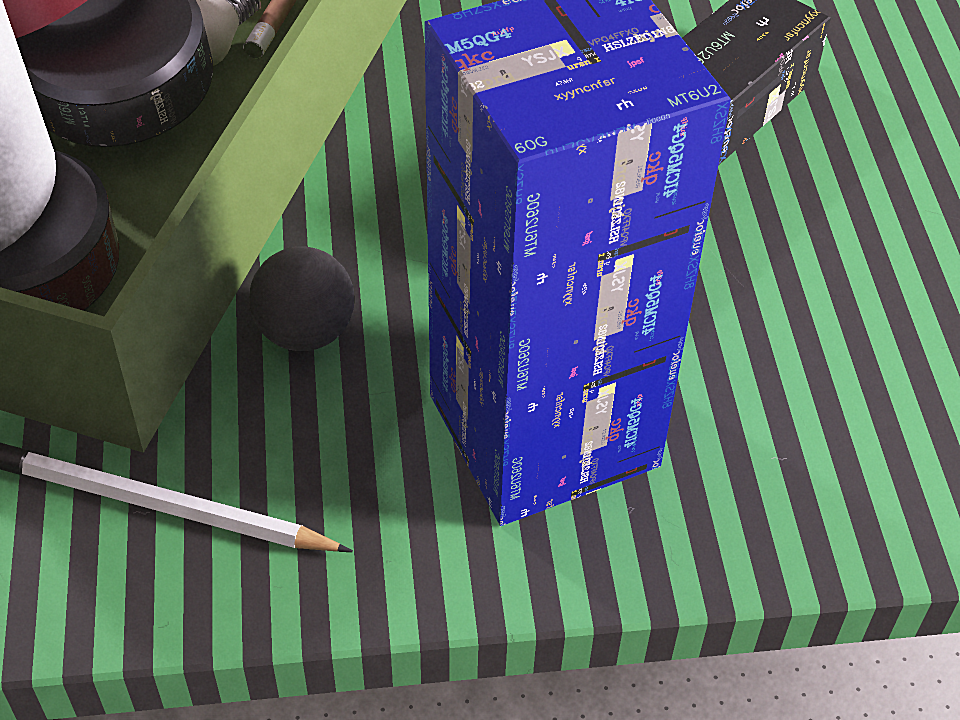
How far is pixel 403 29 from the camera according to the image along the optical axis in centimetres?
76.7

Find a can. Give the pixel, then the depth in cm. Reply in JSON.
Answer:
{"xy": [119, 69], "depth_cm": 65.7}

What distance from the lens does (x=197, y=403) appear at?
61.9cm

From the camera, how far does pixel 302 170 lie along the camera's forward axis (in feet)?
2.285

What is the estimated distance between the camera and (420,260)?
669 millimetres

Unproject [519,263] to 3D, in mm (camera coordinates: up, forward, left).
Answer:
(30, 469, -12)

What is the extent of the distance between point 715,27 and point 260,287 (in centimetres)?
25.4

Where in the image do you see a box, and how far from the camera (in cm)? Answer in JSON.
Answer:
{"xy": [563, 238], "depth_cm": 46.9}

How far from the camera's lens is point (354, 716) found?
1190 millimetres

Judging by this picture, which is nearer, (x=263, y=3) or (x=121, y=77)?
(x=121, y=77)

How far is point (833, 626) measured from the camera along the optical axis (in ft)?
1.887

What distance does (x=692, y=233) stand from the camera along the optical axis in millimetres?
495

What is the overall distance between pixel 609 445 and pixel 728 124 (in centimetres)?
19.2

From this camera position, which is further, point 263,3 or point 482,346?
point 263,3

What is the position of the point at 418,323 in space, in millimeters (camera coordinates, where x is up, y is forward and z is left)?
(15, 647, 26)

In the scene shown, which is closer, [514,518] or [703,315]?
[514,518]

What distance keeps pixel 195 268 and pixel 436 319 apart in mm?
103

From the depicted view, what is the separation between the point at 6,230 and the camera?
610 millimetres

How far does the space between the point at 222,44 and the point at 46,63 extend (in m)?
0.094
